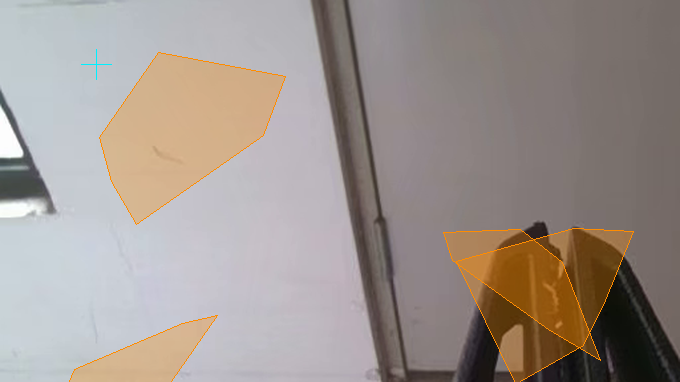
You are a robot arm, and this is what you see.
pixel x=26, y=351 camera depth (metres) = 1.396
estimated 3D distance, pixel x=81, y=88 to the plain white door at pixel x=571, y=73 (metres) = 0.584
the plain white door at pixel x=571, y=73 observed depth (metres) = 1.004
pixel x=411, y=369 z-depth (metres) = 1.316
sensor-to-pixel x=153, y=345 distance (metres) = 1.333
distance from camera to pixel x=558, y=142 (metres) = 1.056
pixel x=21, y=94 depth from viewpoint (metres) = 1.132
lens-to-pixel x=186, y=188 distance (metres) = 1.162
